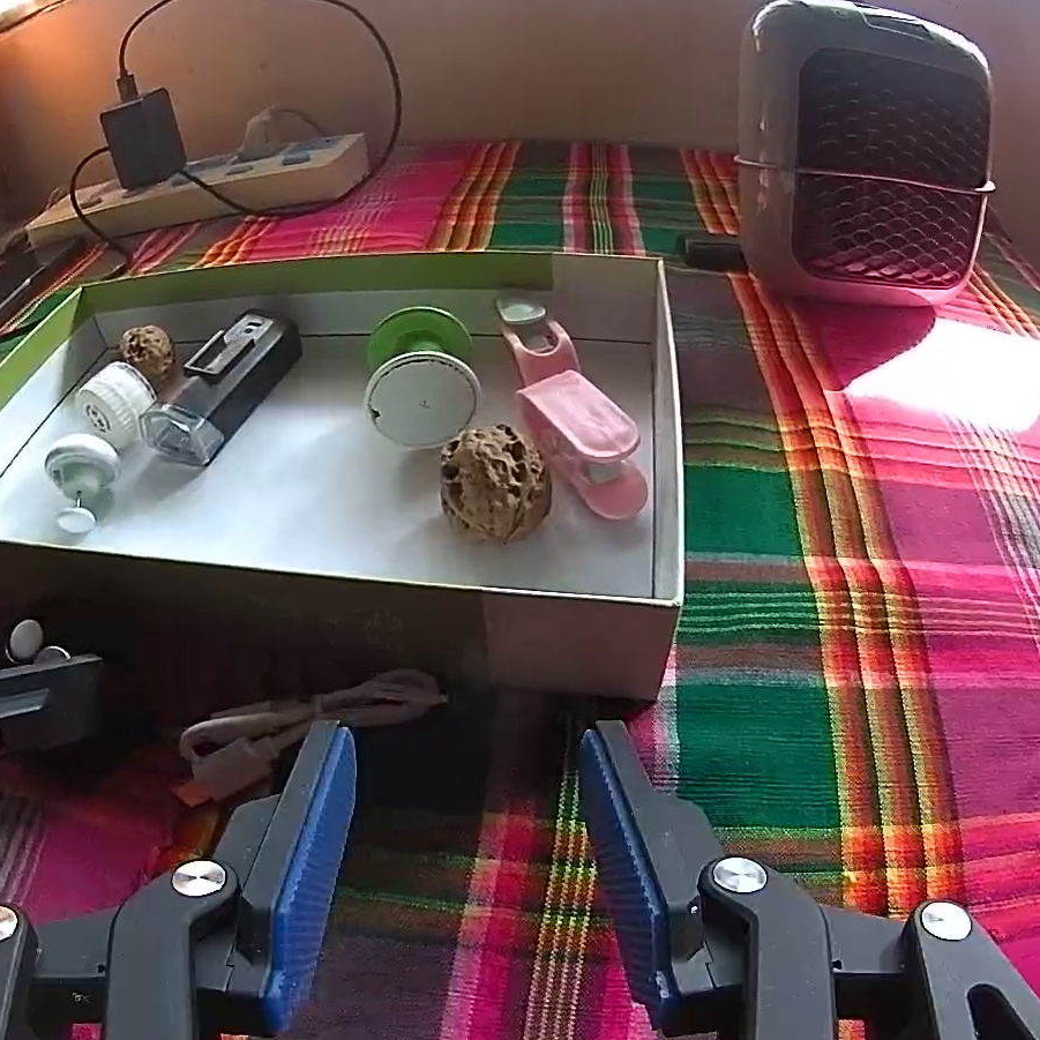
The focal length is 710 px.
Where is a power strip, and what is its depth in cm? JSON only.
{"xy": [314, 171], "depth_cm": 37.7}
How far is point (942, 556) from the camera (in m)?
0.171
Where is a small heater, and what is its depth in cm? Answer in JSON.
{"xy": [866, 109], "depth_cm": 19.3}
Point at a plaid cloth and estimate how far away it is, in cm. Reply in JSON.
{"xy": [974, 661], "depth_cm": 14.7}
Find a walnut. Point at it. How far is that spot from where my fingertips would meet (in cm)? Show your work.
Where the fingertips would meet: at (467, 758), depth ≈ 12.9 cm
Walnut: at (494, 473), depth ≈ 16.9 cm
Forward = object depth - fingertip depth = 16.9 - 12.9 = 4.0 cm
Right of the fingertips ≈ 0.7 cm
Down from the fingertips ≈ -5.8 cm
Distance = √(forward² + right² + down²) = √(4.0² + 0.7² + (-5.8)²) = 7.1 cm
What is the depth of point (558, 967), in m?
0.117
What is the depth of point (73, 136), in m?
0.482
